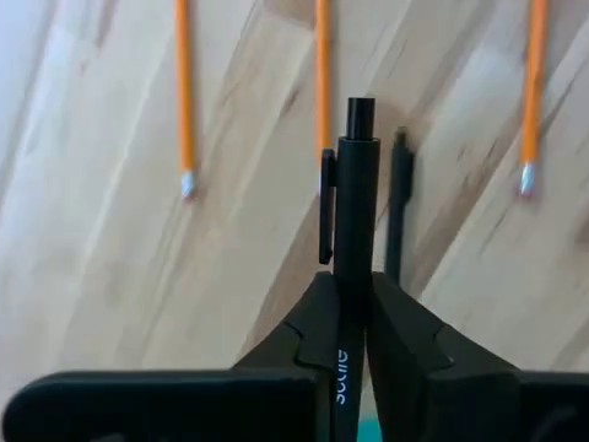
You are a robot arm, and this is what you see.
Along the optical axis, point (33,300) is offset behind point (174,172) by 70 mm.
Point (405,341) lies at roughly 66 mm from the camera.
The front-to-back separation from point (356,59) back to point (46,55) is 67 mm.
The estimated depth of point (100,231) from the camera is 318 mm.
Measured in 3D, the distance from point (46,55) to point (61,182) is 92 mm.
